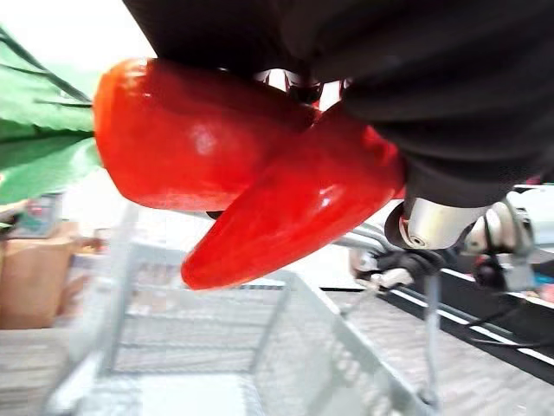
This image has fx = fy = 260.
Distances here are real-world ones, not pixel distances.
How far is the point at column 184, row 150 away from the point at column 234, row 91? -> They're about 2.3cm apart.
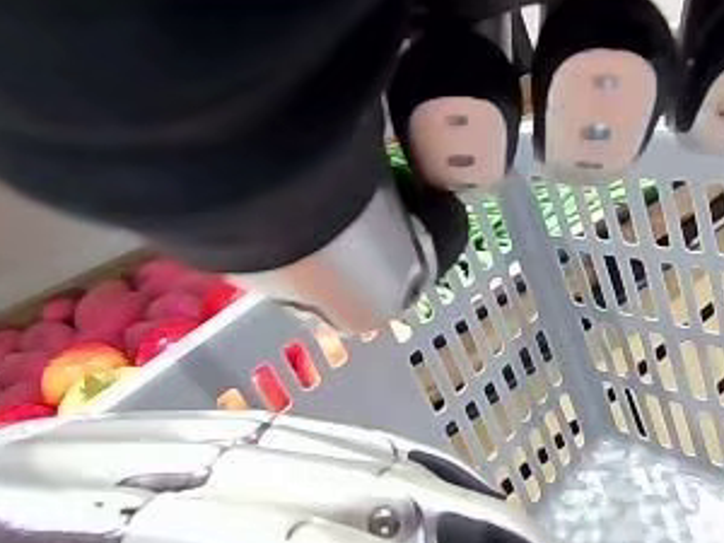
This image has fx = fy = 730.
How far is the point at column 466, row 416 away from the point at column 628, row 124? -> They're about 26.5cm apart.
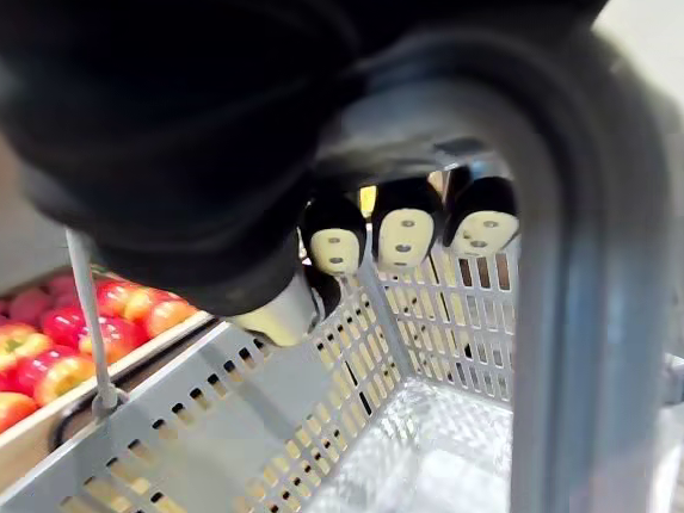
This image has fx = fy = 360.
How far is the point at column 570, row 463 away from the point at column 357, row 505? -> They're about 28.8cm apart.
